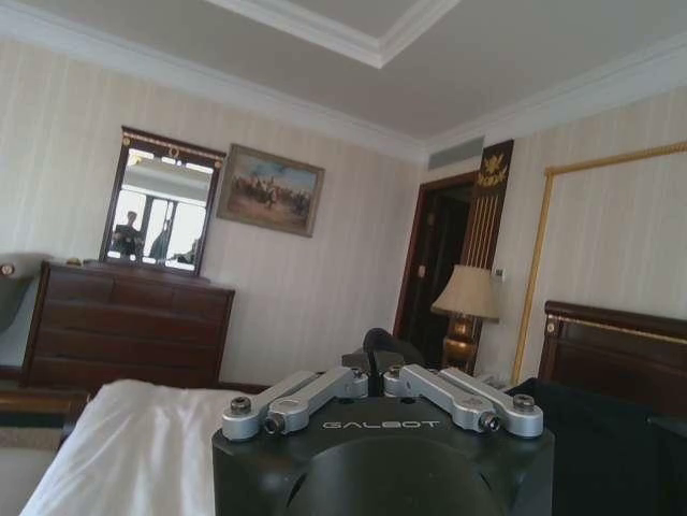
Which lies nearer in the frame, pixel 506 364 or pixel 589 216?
pixel 589 216

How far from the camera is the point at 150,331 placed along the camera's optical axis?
2667mm

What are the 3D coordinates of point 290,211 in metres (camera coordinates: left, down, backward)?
(0.443, -0.423, -3.434)

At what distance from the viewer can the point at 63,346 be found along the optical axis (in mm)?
2484

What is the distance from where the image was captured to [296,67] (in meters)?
2.861

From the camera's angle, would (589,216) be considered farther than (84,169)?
No

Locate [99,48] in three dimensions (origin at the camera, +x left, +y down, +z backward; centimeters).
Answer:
(168.2, -146.8, -286.9)

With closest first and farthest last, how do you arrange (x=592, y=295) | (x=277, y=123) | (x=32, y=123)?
1. (x=592, y=295)
2. (x=32, y=123)
3. (x=277, y=123)

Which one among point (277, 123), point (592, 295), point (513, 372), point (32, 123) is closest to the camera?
point (592, 295)

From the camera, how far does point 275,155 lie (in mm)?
3358

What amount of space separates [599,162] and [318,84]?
6.294 ft

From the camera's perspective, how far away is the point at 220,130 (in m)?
3.203

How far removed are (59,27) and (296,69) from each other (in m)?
1.576

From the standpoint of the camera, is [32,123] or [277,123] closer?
[32,123]

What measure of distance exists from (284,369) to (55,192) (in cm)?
208.5

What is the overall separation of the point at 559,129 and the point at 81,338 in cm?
311.6

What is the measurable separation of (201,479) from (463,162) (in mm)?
2981

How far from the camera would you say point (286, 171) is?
3.401 metres

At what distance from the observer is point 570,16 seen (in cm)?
191.1

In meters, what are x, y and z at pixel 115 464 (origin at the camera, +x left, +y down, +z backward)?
(0.485, 0.425, -0.886)

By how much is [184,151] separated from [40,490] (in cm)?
265.8

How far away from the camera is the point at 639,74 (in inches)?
82.40

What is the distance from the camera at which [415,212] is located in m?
3.841
